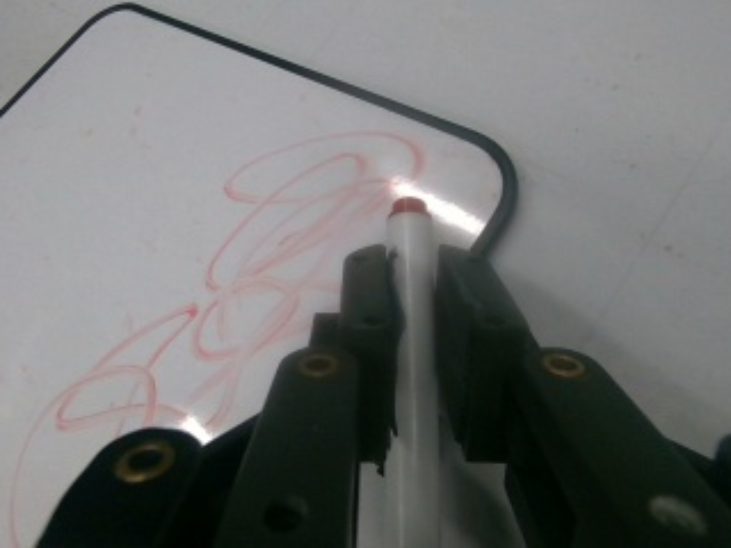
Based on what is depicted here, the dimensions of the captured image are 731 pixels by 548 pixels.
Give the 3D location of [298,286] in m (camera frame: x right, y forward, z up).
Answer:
(-0.017, 0.129, -0.003)

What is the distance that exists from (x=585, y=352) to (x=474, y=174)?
52 mm

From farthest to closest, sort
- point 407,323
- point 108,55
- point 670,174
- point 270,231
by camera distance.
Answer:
1. point 108,55
2. point 270,231
3. point 670,174
4. point 407,323

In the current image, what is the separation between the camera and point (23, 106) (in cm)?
20.5

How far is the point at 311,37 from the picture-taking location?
0.17 metres

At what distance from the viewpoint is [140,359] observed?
135 mm

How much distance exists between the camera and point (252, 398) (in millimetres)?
120

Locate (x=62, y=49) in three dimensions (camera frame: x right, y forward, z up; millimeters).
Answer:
(-130, 214, 97)

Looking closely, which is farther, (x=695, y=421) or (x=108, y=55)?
(x=108, y=55)

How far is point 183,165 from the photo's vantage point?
0.530 ft

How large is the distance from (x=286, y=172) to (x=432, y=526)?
10.3 cm

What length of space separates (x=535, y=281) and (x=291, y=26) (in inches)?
5.13

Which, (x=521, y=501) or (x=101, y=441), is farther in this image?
(x=101, y=441)

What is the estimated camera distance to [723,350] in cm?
9.8

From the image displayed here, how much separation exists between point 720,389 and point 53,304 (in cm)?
17.6

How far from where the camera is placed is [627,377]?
101mm

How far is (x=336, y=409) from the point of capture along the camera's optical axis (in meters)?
0.06
